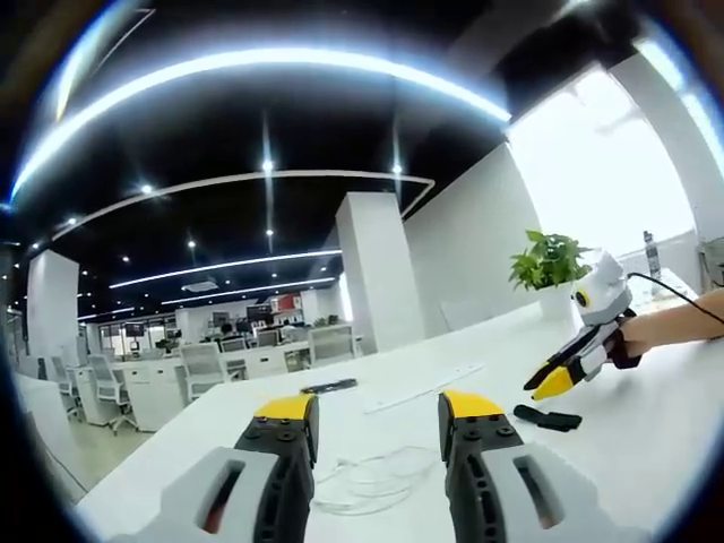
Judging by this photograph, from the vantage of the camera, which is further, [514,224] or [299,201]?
[299,201]

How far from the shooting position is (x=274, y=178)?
8.349ft

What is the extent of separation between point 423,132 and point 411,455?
8.977ft

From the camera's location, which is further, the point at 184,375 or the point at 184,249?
the point at 184,249

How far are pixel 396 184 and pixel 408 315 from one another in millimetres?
1787

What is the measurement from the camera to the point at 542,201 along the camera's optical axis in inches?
71.74

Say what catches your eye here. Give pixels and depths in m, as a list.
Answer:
- wired earphones (368,481): 0.177 m
- potted plant (546,267): 0.704 m

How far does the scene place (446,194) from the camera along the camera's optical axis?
3.021 meters

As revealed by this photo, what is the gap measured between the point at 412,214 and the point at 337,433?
3.819 metres

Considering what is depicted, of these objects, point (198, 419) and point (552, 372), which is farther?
point (198, 419)

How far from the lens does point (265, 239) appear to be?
12.717 feet

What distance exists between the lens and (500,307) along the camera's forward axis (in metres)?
2.426

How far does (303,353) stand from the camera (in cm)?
211.0

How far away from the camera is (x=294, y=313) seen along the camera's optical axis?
15.196 feet

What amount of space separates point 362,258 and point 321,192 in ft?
3.803

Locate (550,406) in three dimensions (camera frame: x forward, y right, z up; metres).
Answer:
(0.211, 0.225, -0.154)

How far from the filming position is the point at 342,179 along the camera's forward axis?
285.6 centimetres

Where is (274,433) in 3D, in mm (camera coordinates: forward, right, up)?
(70, -36, -55)
